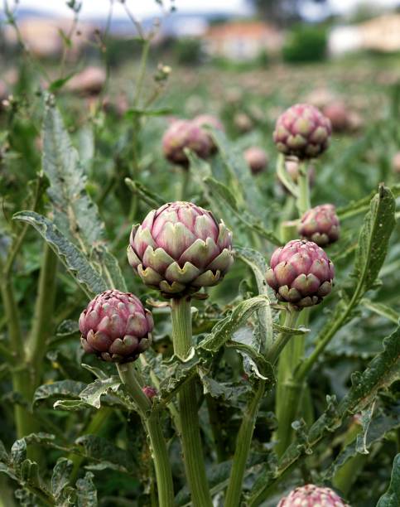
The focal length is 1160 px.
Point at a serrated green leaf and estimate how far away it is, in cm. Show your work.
Location: (68, 185)
Edge pixels: (48, 100), (88, 251)
Apparent span = sqrt((88 - 48)^2 + (251 - 100)^2) = 156 px
Physical span: about 17.1 cm
Depth = focal length * physical span / apparent span = 1160 * 17.1 / 156 = 127.2 cm
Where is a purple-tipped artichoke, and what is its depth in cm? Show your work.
Location: (180, 249)
Edge pixels: (127, 249), (231, 248)
Apparent span = sqrt((231 - 127)^2 + (249 - 248)^2) = 104 px
Physical span: about 9.0 cm
Depth = focal length * physical span / apparent span = 1160 * 9.0 / 104 = 100.4 cm
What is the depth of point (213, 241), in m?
1.010
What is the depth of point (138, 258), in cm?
102.5
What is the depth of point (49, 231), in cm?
113.0
